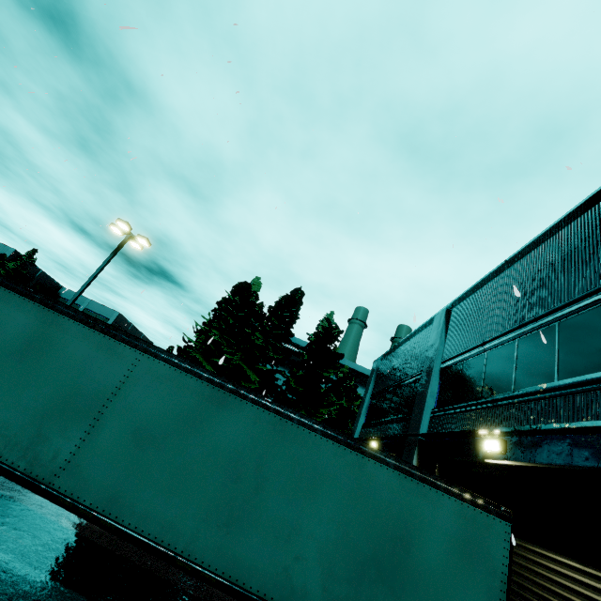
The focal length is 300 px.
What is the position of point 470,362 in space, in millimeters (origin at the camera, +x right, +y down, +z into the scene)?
(5171, 1895, 9117)

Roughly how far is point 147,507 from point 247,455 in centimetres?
158

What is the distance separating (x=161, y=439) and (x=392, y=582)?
4116 mm

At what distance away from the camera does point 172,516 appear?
14.7 ft

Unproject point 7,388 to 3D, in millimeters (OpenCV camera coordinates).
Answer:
(-4868, 1456, 4984)

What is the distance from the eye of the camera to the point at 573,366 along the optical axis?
18.6 ft

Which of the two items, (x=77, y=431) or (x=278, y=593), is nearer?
(x=278, y=593)

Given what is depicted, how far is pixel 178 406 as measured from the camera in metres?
5.14

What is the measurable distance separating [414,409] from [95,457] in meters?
9.59

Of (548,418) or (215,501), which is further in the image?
(548,418)

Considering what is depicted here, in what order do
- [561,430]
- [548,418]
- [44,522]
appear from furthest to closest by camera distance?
[44,522] > [548,418] > [561,430]

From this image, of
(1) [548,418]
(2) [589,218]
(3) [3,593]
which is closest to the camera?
(3) [3,593]

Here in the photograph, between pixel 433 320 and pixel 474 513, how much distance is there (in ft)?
29.1

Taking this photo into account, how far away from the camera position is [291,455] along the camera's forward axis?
4.99m

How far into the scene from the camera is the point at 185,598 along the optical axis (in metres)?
5.74

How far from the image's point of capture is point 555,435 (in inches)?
208

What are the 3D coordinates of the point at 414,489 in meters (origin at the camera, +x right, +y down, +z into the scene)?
(1.89, 3.13, 4.97)

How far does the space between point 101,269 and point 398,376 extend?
54.6 feet

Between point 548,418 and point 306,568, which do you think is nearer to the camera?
point 306,568

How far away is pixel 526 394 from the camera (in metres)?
6.31

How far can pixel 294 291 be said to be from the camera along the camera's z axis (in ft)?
76.8

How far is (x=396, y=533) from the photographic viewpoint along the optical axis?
4.68 m

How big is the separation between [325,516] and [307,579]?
80 centimetres
